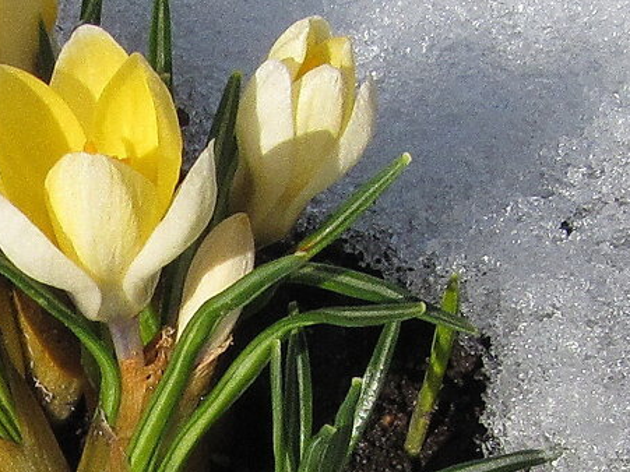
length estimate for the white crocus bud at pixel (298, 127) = 3 cm
